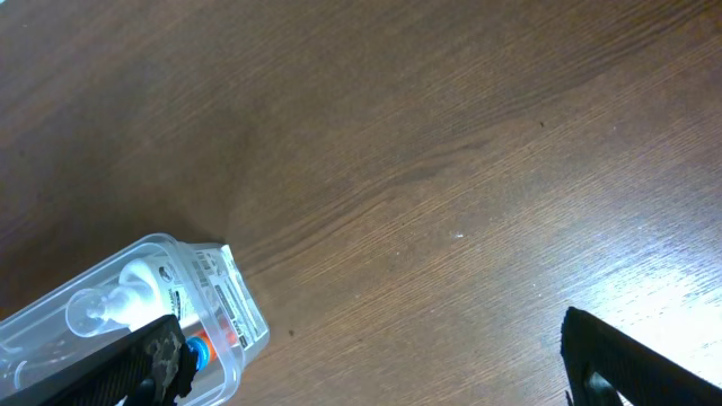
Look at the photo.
I need to move sideways to line up with the bottle at column 121, row 305, and the move is 6 in left.
The gripper's remaining advance to be level with the bottle at column 121, row 305 is 5 in.
